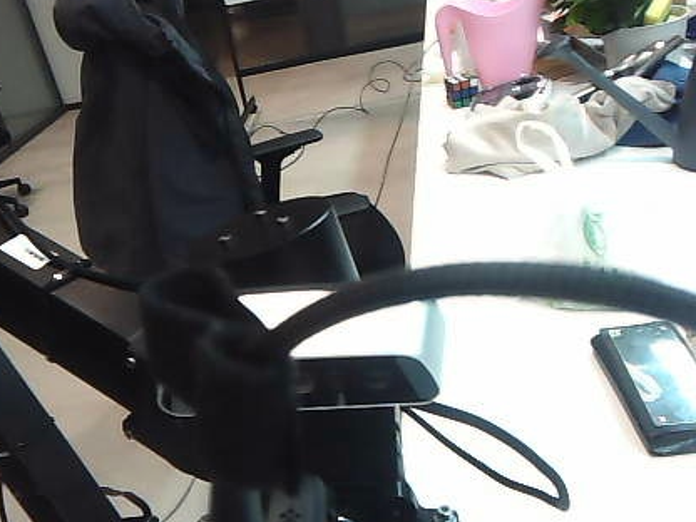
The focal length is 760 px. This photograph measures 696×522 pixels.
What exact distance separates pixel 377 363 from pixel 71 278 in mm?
212

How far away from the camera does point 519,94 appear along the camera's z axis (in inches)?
57.23

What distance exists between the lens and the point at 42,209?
372.2cm

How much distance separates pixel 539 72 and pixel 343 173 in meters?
1.885

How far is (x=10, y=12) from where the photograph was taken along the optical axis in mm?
4842

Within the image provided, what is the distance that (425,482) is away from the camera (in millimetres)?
708

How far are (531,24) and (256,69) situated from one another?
3.703 meters

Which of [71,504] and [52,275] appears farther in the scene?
[71,504]

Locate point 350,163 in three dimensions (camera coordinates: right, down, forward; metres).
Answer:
(0.011, -0.456, 3.548)

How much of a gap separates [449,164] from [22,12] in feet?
14.869

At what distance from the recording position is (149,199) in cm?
156.6

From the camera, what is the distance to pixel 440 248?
3.653ft

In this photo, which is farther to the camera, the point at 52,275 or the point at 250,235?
the point at 52,275

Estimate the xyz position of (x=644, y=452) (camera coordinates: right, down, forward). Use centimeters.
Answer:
(26.4, 17.1, 69.7)

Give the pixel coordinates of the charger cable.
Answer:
(464,283)

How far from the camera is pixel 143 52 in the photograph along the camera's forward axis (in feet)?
4.843

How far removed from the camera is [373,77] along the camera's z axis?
476.0cm

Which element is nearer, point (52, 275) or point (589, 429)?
point (52, 275)
